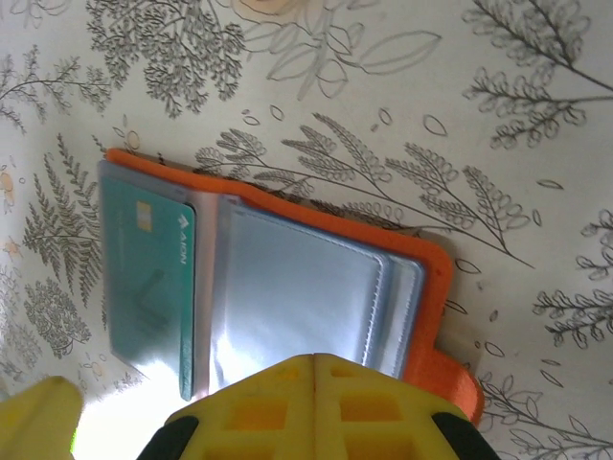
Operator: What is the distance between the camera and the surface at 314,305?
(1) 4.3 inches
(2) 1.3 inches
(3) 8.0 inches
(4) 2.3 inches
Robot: (1)
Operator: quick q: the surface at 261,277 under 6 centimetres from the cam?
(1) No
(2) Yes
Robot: (1)
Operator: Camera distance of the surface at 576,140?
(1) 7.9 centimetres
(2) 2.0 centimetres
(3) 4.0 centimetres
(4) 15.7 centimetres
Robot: (1)
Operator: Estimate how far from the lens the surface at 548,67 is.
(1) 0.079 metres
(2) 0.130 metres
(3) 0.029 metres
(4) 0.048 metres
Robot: (1)
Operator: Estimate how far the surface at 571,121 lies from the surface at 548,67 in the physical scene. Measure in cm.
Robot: 1.2 centimetres
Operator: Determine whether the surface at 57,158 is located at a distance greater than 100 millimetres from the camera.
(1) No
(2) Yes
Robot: (2)
